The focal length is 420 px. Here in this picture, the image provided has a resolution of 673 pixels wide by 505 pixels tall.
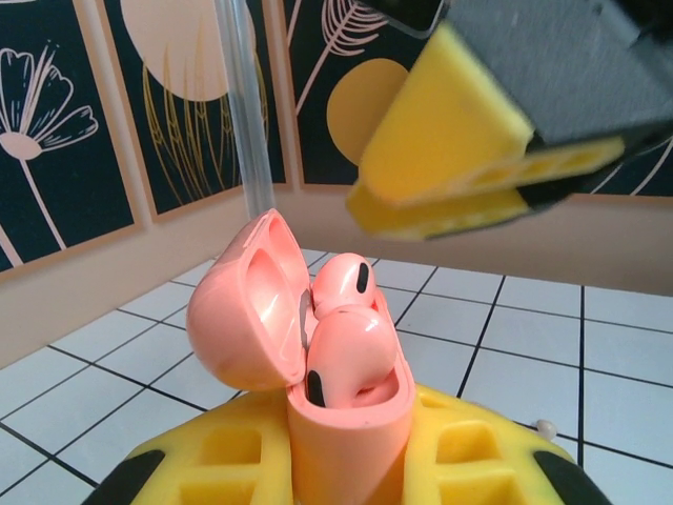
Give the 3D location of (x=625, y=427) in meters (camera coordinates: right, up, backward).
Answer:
(0.239, -0.142, -0.338)

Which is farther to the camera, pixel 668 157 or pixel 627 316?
pixel 668 157

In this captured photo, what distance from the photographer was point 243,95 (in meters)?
0.776

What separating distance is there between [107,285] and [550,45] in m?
0.642

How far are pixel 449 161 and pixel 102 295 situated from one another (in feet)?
2.045

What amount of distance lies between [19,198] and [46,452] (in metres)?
0.300

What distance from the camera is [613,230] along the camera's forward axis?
578 mm

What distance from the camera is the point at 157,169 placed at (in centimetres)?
65.4

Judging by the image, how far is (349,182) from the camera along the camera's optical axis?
2.487 feet

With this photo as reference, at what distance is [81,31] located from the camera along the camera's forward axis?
1.750 ft

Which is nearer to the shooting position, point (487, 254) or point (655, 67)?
point (655, 67)

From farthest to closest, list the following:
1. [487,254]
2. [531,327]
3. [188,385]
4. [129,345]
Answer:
[487,254] → [129,345] → [531,327] → [188,385]

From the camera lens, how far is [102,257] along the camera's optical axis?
1.939ft

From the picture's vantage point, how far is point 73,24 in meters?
0.524

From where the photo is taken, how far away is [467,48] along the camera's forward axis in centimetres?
8.9

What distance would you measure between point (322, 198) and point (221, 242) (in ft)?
0.692

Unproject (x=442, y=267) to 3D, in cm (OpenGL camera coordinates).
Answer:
(16.9, -2.0, -65.3)

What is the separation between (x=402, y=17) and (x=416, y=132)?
0.307 feet

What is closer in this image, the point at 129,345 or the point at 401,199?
the point at 401,199

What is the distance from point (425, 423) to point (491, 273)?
0.656m

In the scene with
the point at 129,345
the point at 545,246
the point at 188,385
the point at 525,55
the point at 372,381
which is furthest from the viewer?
the point at 545,246

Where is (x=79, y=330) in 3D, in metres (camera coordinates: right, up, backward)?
(-0.349, -0.104, -0.564)

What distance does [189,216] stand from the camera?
72.3 centimetres
